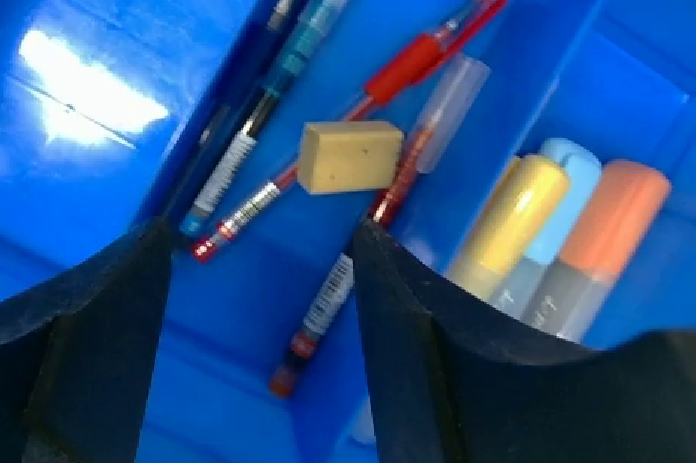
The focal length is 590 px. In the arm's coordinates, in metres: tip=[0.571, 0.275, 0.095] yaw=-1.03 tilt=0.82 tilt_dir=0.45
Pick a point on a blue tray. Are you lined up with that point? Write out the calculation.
Blue tray: at (6, 110)
Going straight down, the gripper lands at: (251, 204)
Gap right in the picture: about -0.084 m
Gap up in the picture: about 0.032 m
Picture right, in the arm's axes = (cos(yaw), sin(yaw)) = (cos(-1.03), sin(-1.03)) = (0.515, -0.857)
Picture up, in the arm's axes = (-sin(yaw), cos(yaw)) = (0.857, 0.515)
Move = gap right * picture right + gap up * picture up = -0.084 * (0.515, -0.857) + 0.032 * (0.857, 0.515) = (-0.016, 0.088) m
Goal = tip + move = (0.571, 0.275) + (-0.016, 0.088) = (0.555, 0.363) m
Length of the move = sqrt((-0.016)^2 + 0.088^2) = 0.089 m
Lined up (within 0.02 m)? 0.089 >= 0.02, so no
